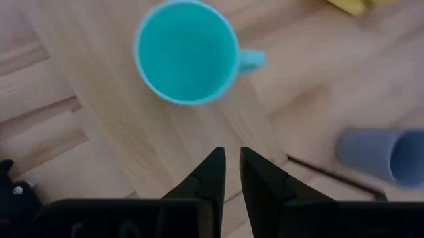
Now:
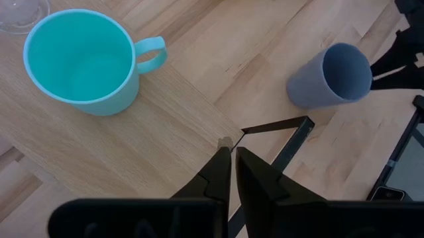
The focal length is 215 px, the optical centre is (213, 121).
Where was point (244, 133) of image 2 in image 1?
[287, 158]
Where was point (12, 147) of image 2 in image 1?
[73, 97]
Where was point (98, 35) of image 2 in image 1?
[200, 26]
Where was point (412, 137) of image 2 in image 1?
out of view
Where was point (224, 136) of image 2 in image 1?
[269, 155]
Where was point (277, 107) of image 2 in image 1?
[321, 139]
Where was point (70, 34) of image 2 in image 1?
[177, 19]
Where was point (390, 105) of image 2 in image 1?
out of view
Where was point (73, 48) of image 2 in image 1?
[170, 30]
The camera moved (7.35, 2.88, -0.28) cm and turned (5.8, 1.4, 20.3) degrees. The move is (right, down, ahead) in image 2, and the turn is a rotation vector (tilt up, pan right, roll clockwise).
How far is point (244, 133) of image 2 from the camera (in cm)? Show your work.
Match in image 1: (287, 158)
Lens distortion: small
With the camera's turn undone = (287, 158) rotated by (-5.8, -1.4, -20.3) degrees = (295, 152)
Parallax in x = 295 - 244 = 51 px
Pixels from centre = 295 - 213 = 82 px
Depth = (focal length × move right - pixels from centre × move ahead) / parallax = (215 × 7.35 - 82 × (-0.28)) / 51 = (1580.25 - (-22.96)) / 51 = 1603.21 / 51 = 31.4 cm
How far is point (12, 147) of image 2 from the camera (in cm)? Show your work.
Match in image 1: (73, 97)
Lens distortion: small
With the camera's turn undone = (73, 97) rotated by (-5.8, -1.4, -20.3) degrees = (69, 170)
Parallax in x = 69 - 12 = 57 px
Pixels from centre = 69 - 213 = -144 px
Depth = (focal length × move right - pixels from centre × move ahead) / parallax = (215 × 7.35 - (-144) × (-0.28)) / 57 = (1580.25 - 40.32) / 57 = 1539.93 / 57 = 27.0 cm
